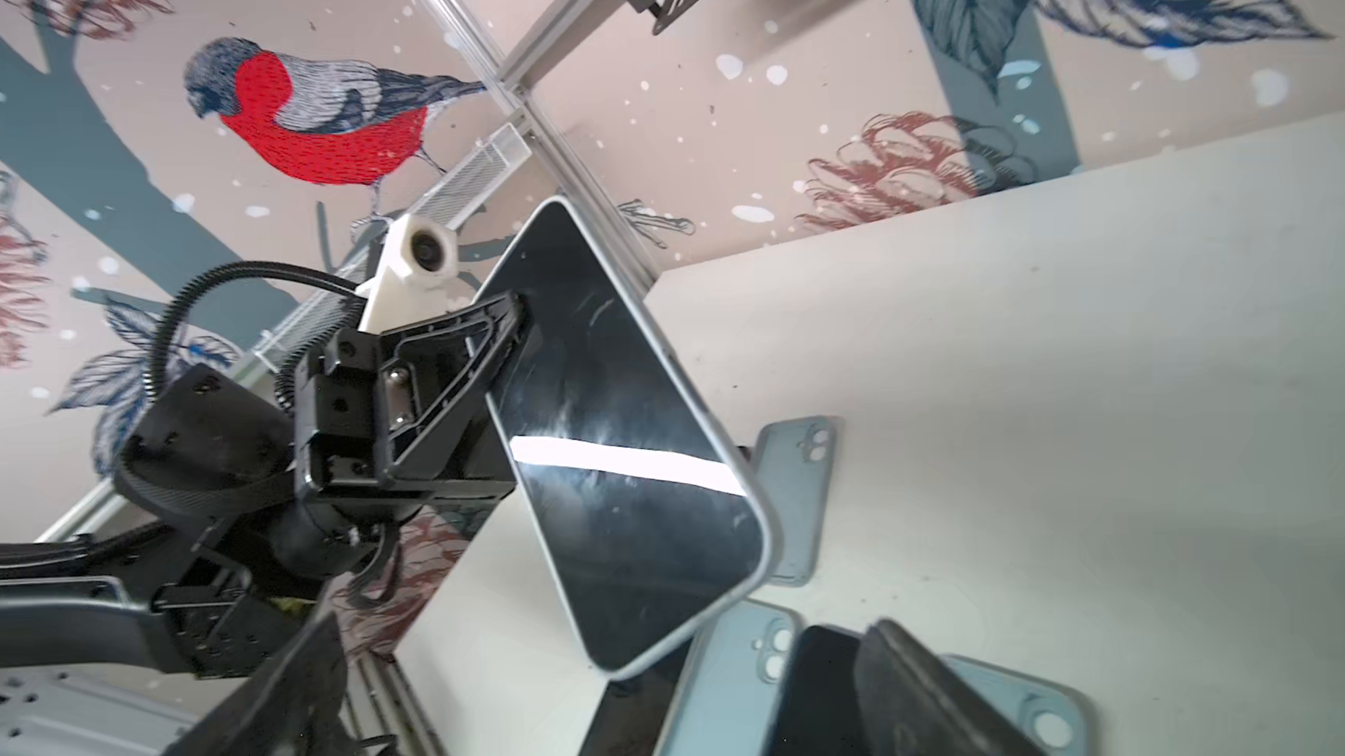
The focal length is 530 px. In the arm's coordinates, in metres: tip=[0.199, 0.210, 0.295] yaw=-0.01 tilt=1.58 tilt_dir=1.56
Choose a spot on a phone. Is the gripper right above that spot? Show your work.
Phone: pixel (633, 476)
Spot straight below the gripper: below the picture
Error right in the picture ~ 0.000 m
Error up in the picture ~ 0.062 m
Picture right, in the arm's axes = (cos(yaw), sin(yaw)) = (cos(-0.01), sin(-0.01)) = (1.000, -0.010)
Picture up, in the arm's axes = (-sin(yaw), cos(yaw)) = (0.010, 1.000)
Move = error right * picture right + error up * picture up = 0.000 * (1.000, -0.010) + 0.062 * (0.010, 1.000) = (0.001, 0.062) m
Target = tip + move = (0.199, 0.210) + (0.001, 0.062) = (0.200, 0.272) m
Distance to move = sqrt(0.001**2 + 0.062**2) = 0.062 m
Lined up (within 0.02 m)? 0.062 >= 0.02, so no
